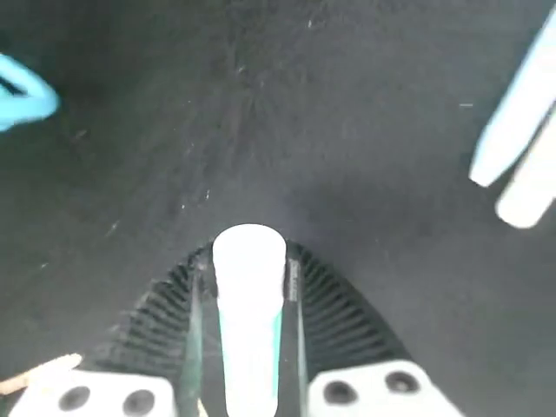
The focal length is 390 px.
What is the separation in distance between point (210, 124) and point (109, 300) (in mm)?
91

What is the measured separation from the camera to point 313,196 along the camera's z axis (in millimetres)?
141

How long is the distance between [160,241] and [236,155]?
4.8 centimetres

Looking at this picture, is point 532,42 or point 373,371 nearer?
point 373,371

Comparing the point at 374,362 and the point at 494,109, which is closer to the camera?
the point at 374,362

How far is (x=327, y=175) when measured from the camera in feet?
0.448

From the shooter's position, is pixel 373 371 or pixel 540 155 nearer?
pixel 373 371

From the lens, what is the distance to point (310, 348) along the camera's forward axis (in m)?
0.087

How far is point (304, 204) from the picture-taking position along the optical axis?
0.143 m

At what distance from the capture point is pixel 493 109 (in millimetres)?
124

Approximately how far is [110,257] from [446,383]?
0.161 m

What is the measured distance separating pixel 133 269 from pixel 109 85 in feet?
0.238

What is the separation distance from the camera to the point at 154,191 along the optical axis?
0.142 meters

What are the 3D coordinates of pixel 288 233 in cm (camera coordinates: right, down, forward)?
(0.1, 0.9, 14.9)

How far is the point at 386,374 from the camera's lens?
0.078m

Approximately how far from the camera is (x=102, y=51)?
4.69 inches

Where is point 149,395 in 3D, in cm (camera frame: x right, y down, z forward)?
(-2.5, 3.5, 7.4)

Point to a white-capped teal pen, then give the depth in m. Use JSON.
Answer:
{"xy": [249, 300], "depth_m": 0.120}
